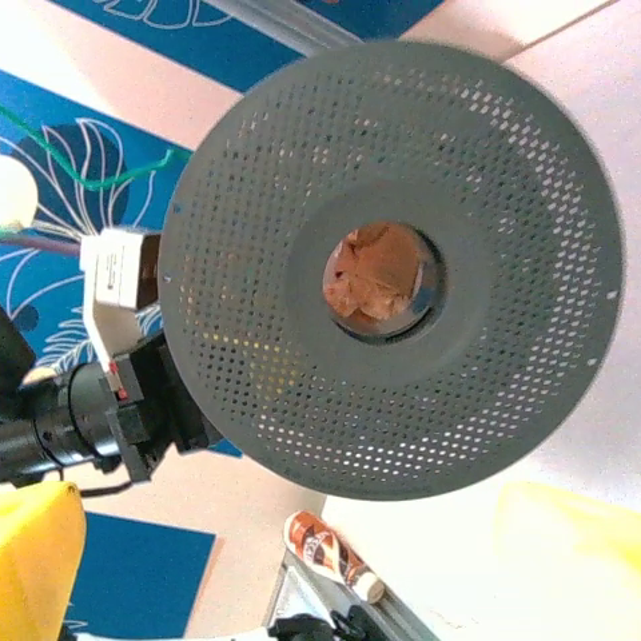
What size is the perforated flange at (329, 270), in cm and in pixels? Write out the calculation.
True size: about 19.7 cm
Opposite edges: (160, 270), (621, 270)
Size in the image = 621 - 160 = 461 px
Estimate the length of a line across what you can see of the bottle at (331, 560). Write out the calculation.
True size: about 4.9 cm
Opposite edges: (321, 573), (346, 544)
Size in the image = sqrt((346 - 321)^2 + (573 - 544)^2) = 38 px
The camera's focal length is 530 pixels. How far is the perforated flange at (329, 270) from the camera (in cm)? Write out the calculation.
Depth = focal length * true size / size in the image = 530 * 19.7 / 461 = 22.6 cm
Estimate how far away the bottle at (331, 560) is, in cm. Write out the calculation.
Depth = focal length * true size / size in the image = 530 * 4.9 / 38 = 68.3 cm
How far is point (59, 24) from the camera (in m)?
0.689
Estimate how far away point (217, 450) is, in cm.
79.8
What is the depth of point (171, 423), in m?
0.288
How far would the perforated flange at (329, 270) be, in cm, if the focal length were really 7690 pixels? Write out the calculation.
Depth = focal length * true size / size in the image = 7690 * 19.7 / 461 = 328.6 cm
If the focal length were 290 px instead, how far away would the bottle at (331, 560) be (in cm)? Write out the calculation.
Depth = focal length * true size / size in the image = 290 * 4.9 / 38 = 37.4 cm
